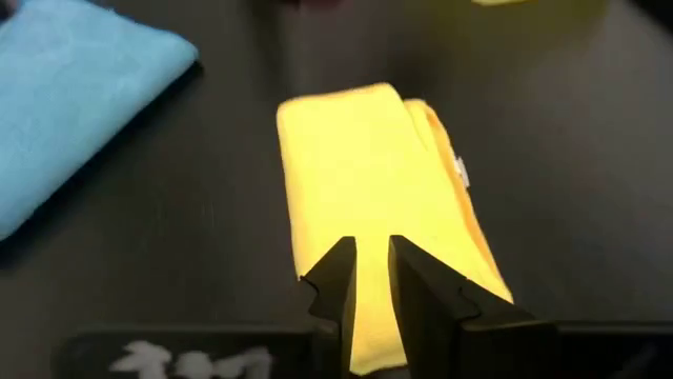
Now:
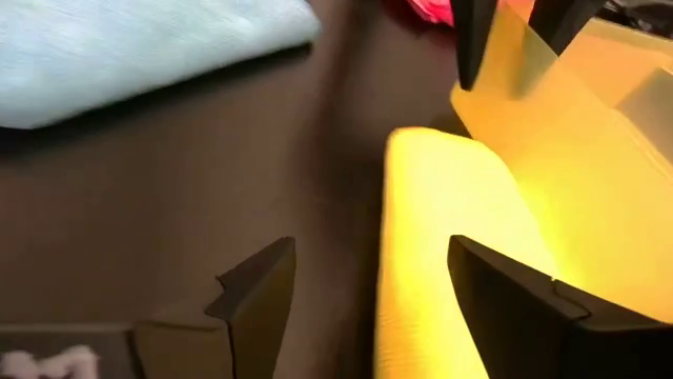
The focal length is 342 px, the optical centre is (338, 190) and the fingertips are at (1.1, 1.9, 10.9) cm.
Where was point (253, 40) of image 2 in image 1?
[141, 89]
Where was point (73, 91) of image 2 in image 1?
[22, 198]
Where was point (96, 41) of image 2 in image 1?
[21, 154]
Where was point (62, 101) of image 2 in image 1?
[19, 208]
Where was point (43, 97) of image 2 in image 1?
[5, 212]
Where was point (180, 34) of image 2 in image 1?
[78, 118]
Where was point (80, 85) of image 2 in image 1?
[25, 191]
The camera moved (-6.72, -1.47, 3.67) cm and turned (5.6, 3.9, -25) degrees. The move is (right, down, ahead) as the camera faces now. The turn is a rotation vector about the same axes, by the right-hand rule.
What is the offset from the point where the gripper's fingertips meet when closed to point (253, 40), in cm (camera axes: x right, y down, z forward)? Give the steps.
In image 1: (141, 89)
Lens distortion: small
Corrected for the turn = (141, 89) rotated by (-5.6, -3.9, 25) degrees = (172, 42)
Shift in x = 172 - 253 = -81 px
Pixels from centre = 172 - 338 = -166 px
Depth = (focal length * move right - pixels from centre * move ahead) / shift = (342 * (-6.72) - (-166) * 3.67) / (-81) = (-2298.24 - (-609.22)) / (-81) = -1689.02 / (-81) = 20.9 cm
Right of the camera = (x - centre x) * depth / focal length = (253 - 338) * 20.9 / 342 = -5.2 cm
Down from the camera = (y - centre y) * depth / focal length = (40 - 190) * 20.9 / 342 = -9.2 cm
From the fingertips = (right, down, depth) - fingertips = (-5.2, -9.2, 20.9) - (1.1, 1.9, 10.9) = (-6.3, -11.1, 10.0) cm
Between the fingers? no
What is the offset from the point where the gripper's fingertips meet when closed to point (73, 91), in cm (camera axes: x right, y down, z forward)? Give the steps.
In image 1: (22, 198)
Lens distortion: small
Corrected for the turn = (22, 198) rotated by (-5.6, -3.9, 25) degrees = (2, 85)
Shift in x = 2 - 73 = -71 px
Pixels from centre = 2 - 338 = -336 px
Depth = (focal length * move right - pixels from centre * move ahead) / shift = (342 * (-6.72) - (-336) * 3.67) / (-71) = (-2298.24 - (-1233.12)) / (-71) = -1065.12 / (-71) = 15.0 cm
Right of the camera: about -11.8 cm
Down from the camera: about -4.5 cm
From the fingertips = (right, down, depth) - fingertips = (-11.8, -4.5, 15.0) - (1.1, 1.9, 10.9) = (-12.9, -6.4, 4.1) cm
Between the fingers? no
